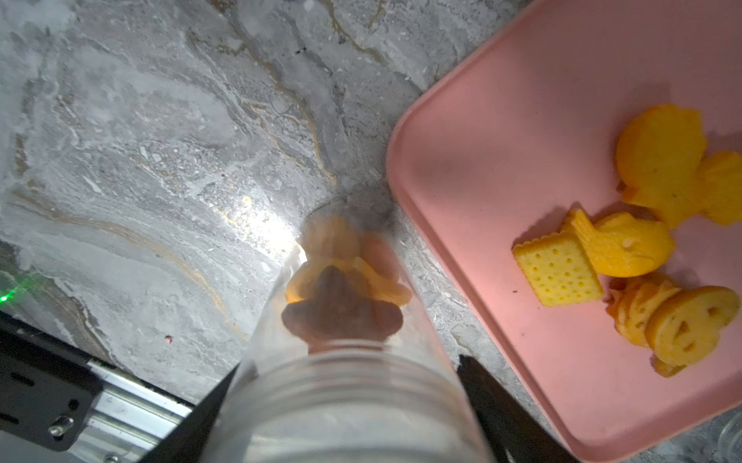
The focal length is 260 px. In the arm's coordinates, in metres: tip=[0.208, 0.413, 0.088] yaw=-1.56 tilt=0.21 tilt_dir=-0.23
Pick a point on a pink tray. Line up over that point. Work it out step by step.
Pink tray: at (501, 147)
Where the gripper would land: (355, 276)
Offset right in the image ~ 0.082 m
Offset up in the image ~ 0.077 m
Image right, in the arm's axes = (cos(yaw), sin(yaw)) = (cos(-1.56), sin(-1.56)) = (0.011, -1.000)
Image up, in the arm's axes = (-sin(yaw), cos(yaw)) = (1.000, 0.011)
Move = offset right * image right + offset up * image up = 0.082 * (0.011, -1.000) + 0.077 * (1.000, 0.011) = (0.078, -0.081) m
Target = tip + move = (0.208, 0.413) + (0.078, -0.081) = (0.286, 0.332) m
Distance to move = sqrt(0.078**2 + (-0.081)**2) = 0.112 m
Lined up already (within 0.02 m)? 0.112 >= 0.02, so no
